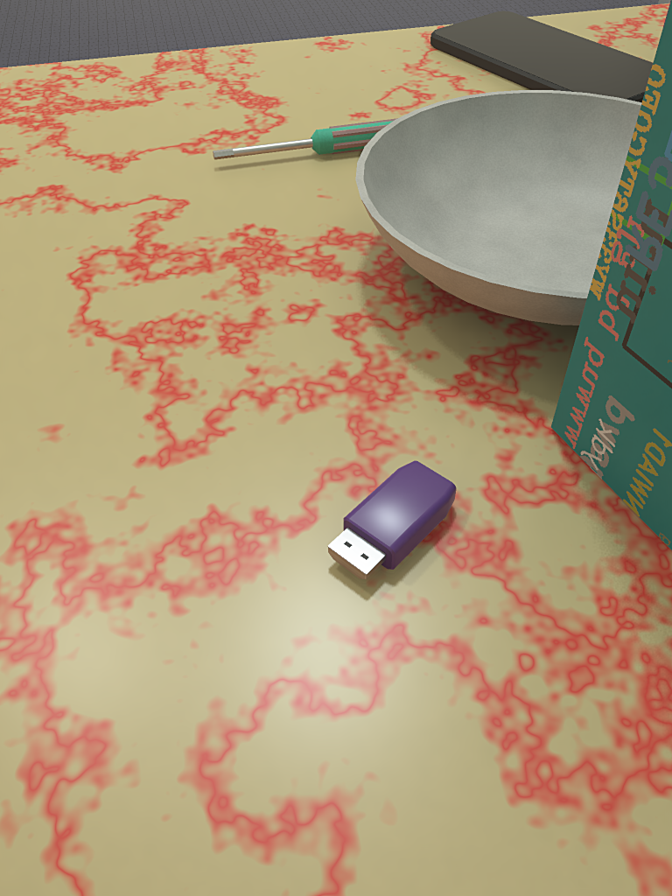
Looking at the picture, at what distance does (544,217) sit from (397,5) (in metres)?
3.136

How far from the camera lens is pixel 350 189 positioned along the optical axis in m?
0.359

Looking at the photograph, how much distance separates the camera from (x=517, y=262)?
308mm

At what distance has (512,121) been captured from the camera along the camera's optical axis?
0.345 meters

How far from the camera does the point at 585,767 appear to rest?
17.3 centimetres

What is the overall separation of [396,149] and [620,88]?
178 mm

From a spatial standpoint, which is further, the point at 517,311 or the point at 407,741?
the point at 517,311

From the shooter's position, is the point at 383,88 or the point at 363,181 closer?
the point at 363,181

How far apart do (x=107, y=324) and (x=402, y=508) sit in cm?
14.8

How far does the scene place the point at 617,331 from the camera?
0.666 ft

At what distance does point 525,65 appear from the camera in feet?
1.447

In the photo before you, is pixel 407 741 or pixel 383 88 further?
pixel 383 88

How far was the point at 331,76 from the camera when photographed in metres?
0.454

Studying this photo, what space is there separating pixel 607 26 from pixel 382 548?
1.535 ft

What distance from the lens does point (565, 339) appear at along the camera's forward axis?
0.279 m

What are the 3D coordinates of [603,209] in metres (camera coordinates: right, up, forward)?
(0.120, 0.107, 0.334)

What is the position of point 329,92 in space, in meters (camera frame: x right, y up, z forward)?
(-0.004, 0.209, 0.438)

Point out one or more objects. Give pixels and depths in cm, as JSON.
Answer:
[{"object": "bowl", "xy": [502, 195], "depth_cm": 34.2}, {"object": "plug", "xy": [393, 520], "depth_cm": 21.0}]
